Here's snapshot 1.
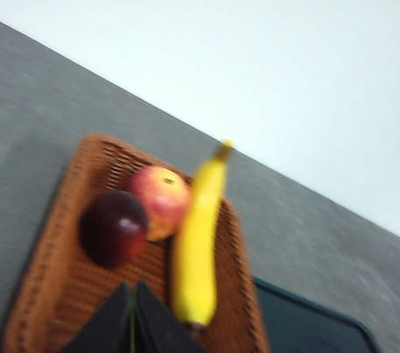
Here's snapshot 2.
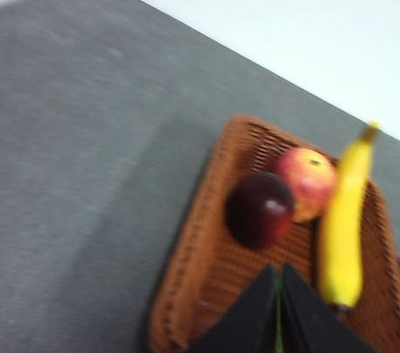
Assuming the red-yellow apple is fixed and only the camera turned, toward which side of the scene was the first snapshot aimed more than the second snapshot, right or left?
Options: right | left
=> right
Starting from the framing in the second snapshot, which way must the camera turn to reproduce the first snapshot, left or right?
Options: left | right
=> right
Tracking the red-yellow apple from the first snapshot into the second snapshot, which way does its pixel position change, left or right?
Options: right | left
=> right
